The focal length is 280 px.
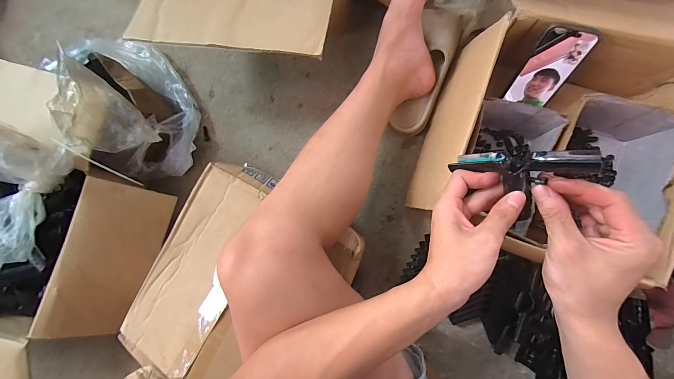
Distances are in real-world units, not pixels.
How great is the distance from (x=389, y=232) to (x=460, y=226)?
259 millimetres

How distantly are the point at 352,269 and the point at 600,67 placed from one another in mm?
499

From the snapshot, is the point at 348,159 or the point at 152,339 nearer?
the point at 348,159

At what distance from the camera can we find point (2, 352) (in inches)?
18.91

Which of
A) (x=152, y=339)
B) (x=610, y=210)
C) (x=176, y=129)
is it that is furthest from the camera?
(x=176, y=129)

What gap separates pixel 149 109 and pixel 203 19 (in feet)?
0.694

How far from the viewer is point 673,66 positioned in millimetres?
410

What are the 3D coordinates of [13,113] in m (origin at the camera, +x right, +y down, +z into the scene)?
(-0.464, -0.109, 0.408)

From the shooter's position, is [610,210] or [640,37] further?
[640,37]

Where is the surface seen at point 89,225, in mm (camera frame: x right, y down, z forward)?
(-401, 58, 460)

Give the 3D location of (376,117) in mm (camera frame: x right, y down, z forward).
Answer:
(60, -109, 432)

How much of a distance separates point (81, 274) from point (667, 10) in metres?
0.966

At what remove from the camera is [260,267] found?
30.0 cm

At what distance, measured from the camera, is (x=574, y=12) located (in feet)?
1.341

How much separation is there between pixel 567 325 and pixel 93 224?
644mm

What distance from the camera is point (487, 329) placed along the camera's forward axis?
0.496 meters

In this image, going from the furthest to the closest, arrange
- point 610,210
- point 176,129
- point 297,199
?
point 176,129 > point 297,199 > point 610,210

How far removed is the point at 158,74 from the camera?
0.565 meters

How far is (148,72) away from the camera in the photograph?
559 millimetres

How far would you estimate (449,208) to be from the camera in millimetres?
289

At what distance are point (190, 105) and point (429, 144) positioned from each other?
464mm

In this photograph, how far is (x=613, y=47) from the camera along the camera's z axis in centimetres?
41.2

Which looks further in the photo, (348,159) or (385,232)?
(385,232)
